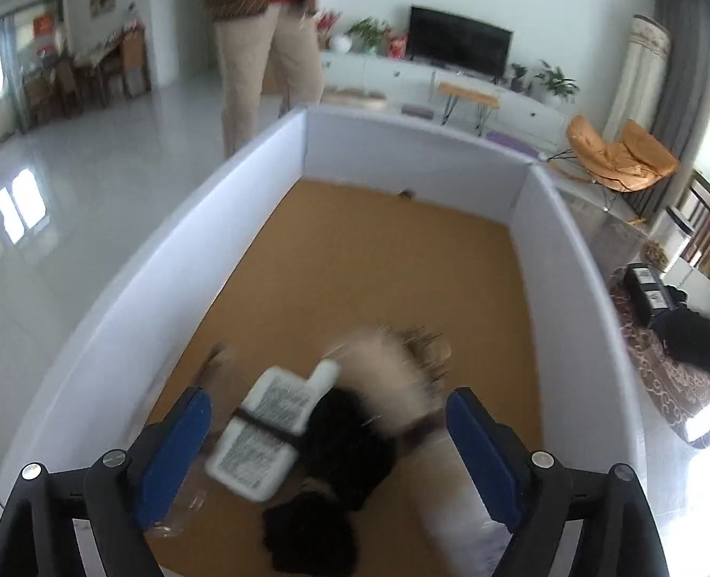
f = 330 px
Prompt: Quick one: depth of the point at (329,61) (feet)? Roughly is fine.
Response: 8 feet

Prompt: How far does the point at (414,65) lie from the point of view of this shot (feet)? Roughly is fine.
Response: 8 feet

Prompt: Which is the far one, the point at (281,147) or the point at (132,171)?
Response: the point at (132,171)

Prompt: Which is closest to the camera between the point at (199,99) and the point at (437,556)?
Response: the point at (437,556)

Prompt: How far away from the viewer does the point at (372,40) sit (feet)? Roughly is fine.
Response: 8 feet

